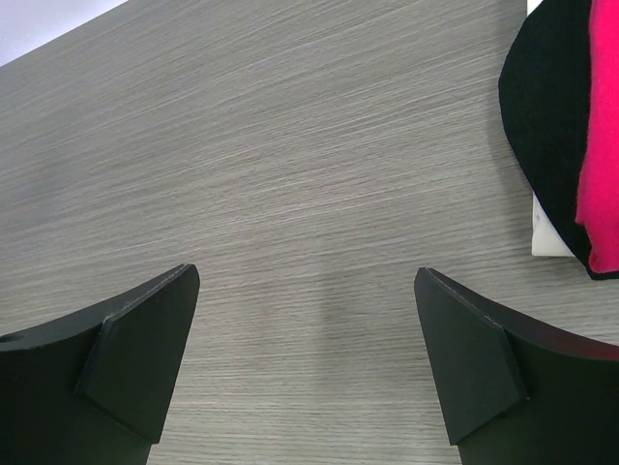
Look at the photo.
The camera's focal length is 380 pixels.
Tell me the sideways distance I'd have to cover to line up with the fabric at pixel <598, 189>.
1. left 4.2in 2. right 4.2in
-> 2.
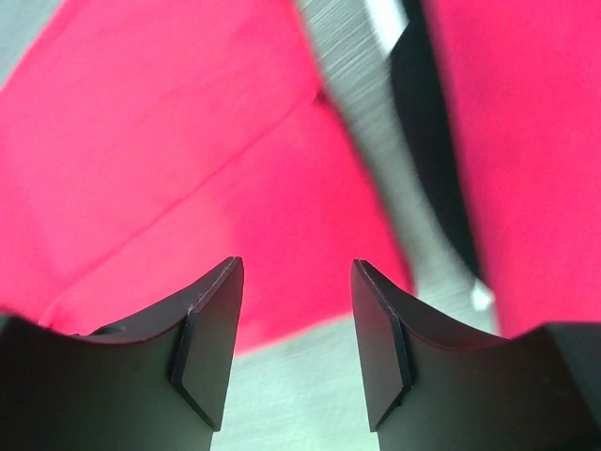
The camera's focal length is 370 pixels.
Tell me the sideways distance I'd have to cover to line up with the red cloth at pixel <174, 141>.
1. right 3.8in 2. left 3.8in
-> 2.
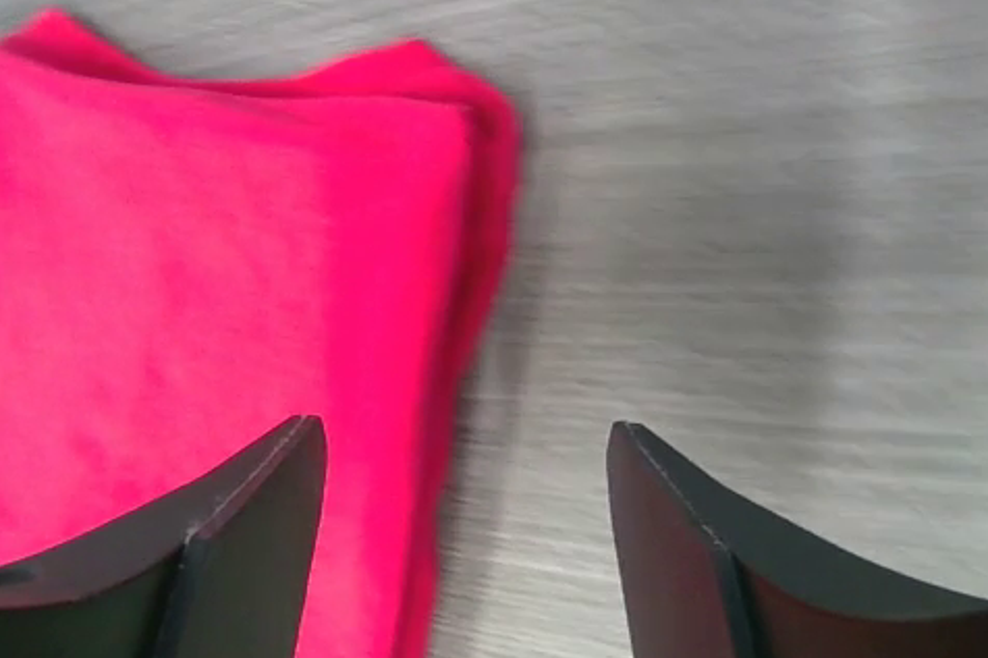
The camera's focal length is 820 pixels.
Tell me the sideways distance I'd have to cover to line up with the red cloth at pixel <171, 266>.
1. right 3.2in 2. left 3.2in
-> 2.
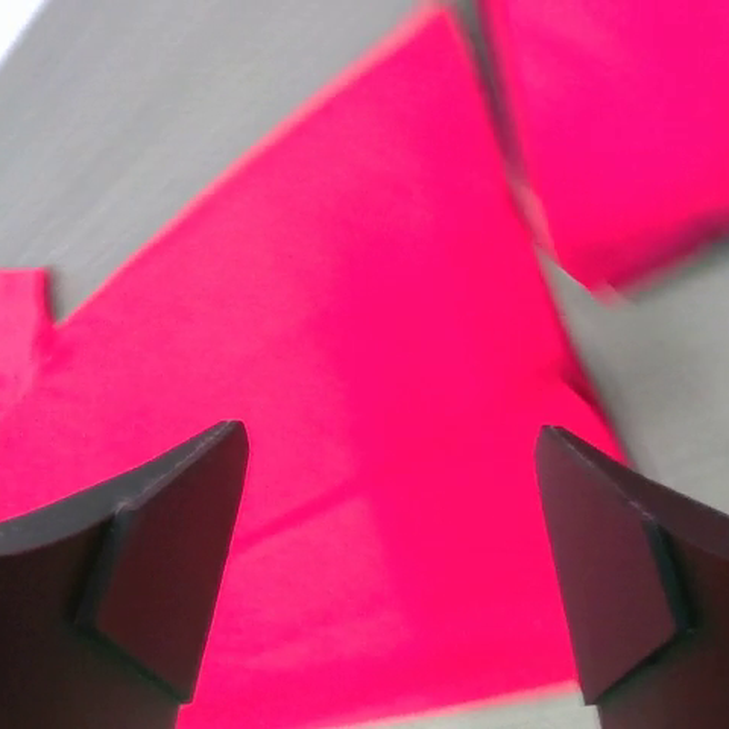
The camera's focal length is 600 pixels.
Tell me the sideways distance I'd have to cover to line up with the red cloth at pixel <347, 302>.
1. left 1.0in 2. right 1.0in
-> 1.
